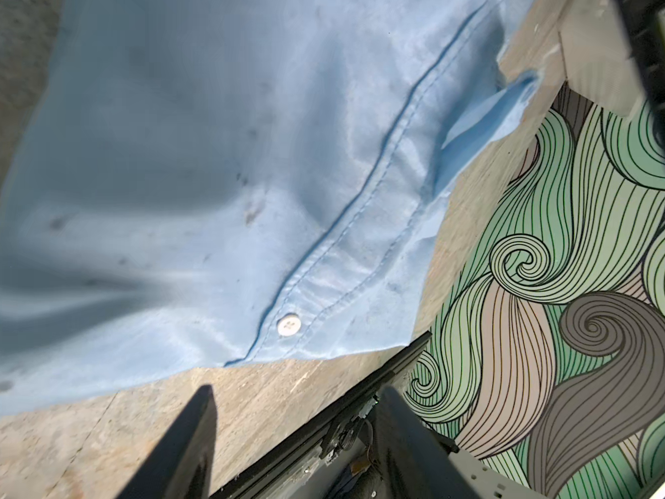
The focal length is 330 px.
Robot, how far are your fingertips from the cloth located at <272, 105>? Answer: 7.8 cm
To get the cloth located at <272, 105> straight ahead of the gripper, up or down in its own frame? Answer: up
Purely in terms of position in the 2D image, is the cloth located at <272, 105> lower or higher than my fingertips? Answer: higher
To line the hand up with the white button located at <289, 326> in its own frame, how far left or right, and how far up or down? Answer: 0.2 cm left, 2.6 cm down
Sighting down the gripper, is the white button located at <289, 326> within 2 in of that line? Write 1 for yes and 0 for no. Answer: 1
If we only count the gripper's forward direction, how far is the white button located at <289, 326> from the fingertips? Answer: 5.3 cm
